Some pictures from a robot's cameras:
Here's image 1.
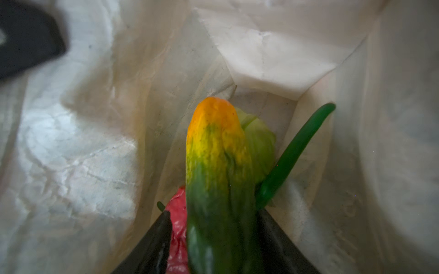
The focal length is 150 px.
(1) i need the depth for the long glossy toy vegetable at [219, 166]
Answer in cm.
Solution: Approx. 8.6 cm.
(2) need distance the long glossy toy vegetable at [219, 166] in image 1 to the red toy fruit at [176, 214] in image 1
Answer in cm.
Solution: Approx. 6.5 cm.
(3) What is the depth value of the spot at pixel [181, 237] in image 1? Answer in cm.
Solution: Approx. 11.1 cm.
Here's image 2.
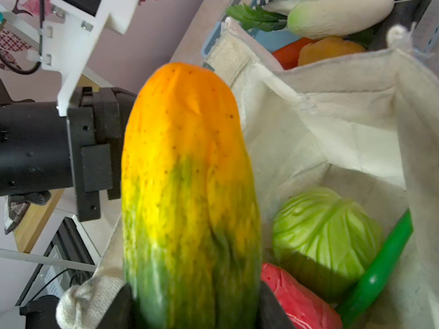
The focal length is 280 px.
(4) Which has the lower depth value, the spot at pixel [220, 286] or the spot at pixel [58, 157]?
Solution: The spot at pixel [220, 286].
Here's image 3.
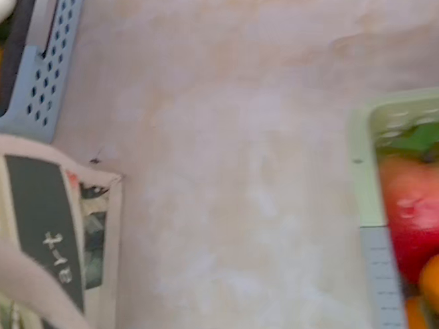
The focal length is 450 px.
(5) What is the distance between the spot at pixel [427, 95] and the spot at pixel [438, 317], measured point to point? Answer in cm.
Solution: Approx. 10.9 cm.
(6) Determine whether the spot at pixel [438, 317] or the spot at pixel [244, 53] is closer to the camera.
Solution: The spot at pixel [438, 317].
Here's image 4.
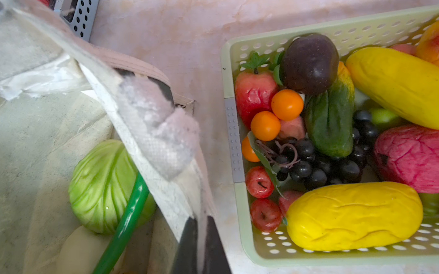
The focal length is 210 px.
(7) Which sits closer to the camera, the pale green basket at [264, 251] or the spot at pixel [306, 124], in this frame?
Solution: The pale green basket at [264, 251].
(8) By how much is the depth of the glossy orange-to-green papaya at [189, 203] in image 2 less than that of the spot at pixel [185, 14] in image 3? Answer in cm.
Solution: 32.9 cm.
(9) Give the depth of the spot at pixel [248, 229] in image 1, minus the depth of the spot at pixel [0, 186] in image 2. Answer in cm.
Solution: -8.2 cm.
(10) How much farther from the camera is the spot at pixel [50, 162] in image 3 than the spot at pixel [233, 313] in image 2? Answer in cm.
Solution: 20.9 cm.
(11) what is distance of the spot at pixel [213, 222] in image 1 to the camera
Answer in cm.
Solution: Approx. 7.7 cm.
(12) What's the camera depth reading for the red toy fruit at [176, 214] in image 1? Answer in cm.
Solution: Approx. 12.2 cm.
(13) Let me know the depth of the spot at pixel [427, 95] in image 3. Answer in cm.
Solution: Approx. 27.1 cm.
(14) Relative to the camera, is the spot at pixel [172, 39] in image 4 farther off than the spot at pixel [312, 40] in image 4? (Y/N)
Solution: Y.
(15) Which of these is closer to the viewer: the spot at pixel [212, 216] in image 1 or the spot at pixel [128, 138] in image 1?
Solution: The spot at pixel [212, 216] in image 1.
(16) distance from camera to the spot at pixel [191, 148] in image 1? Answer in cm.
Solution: Approx. 9.6 cm.
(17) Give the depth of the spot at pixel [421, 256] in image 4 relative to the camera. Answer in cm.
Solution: Approx. 19.3 cm.
